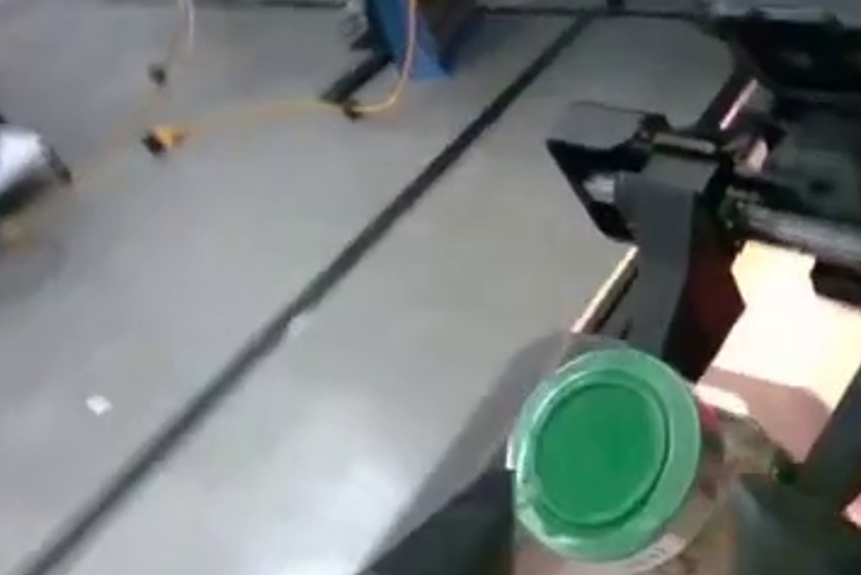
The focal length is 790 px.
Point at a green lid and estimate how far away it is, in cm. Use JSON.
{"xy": [605, 440], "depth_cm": 12.6}
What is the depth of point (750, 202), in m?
0.224
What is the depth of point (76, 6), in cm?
402.2
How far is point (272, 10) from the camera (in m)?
3.601
